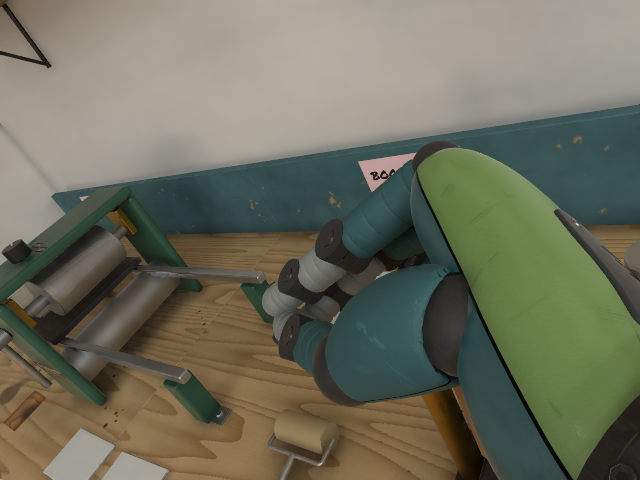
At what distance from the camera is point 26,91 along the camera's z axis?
1.178m

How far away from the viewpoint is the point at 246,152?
937mm

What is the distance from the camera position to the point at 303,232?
0.945m

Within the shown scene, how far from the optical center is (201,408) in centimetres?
62.9

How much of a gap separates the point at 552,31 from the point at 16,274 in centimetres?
77.6

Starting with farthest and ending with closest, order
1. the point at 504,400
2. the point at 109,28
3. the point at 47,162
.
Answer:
the point at 47,162
the point at 109,28
the point at 504,400

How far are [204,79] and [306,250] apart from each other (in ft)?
1.203

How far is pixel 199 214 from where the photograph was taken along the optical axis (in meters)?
1.091

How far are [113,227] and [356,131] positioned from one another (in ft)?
2.950

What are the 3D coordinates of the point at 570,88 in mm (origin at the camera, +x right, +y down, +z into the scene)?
(308, -186, 575)

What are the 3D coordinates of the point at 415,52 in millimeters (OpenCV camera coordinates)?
(130, -255, 637)

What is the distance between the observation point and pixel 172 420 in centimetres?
67.7

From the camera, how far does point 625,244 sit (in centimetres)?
58.6

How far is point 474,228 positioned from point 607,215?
0.617m

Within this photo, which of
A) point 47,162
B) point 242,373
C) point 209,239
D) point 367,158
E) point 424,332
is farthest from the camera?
point 47,162

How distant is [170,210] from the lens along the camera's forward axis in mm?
1142

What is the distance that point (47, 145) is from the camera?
1316 millimetres

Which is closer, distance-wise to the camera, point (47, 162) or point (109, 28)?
point (109, 28)

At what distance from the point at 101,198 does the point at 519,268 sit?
2.722ft

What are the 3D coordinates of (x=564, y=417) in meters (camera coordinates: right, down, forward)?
(0.036, 0.026, 0.069)

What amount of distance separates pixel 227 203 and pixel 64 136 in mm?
565

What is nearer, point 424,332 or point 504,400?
point 504,400

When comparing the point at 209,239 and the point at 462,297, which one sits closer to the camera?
the point at 462,297
